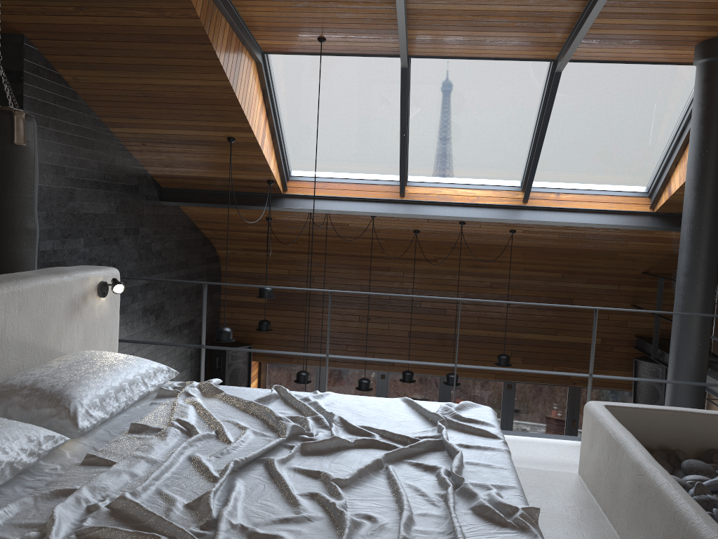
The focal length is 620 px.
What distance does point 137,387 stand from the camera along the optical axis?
256 cm

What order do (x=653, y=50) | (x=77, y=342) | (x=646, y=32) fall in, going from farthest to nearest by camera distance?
(x=653, y=50) → (x=646, y=32) → (x=77, y=342)

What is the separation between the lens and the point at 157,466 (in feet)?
6.38

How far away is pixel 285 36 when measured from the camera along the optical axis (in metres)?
5.20

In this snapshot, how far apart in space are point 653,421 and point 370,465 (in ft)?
5.84

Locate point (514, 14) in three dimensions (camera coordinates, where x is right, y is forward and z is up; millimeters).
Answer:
(1134, 4539, 1851)

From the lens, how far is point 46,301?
2698mm

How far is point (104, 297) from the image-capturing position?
3.18 metres

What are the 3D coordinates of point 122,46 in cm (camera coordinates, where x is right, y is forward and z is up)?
(-172, 452, 161)

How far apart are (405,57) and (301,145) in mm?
1786

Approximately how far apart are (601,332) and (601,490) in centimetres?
642

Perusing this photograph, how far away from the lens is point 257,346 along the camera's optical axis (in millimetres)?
9283

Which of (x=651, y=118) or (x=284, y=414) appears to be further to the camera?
(x=651, y=118)

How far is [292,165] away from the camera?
6.85 metres

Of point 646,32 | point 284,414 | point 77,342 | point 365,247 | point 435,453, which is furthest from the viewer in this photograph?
point 365,247

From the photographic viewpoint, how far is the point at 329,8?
4.64 m

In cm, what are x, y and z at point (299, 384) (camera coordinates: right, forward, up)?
(-93, 975, -183)

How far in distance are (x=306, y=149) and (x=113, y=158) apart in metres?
1.92

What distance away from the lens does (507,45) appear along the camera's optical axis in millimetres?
5104

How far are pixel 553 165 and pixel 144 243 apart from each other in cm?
438

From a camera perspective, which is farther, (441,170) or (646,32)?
(441,170)

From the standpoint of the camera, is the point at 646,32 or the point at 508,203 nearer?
the point at 646,32

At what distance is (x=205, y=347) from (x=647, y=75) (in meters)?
4.40
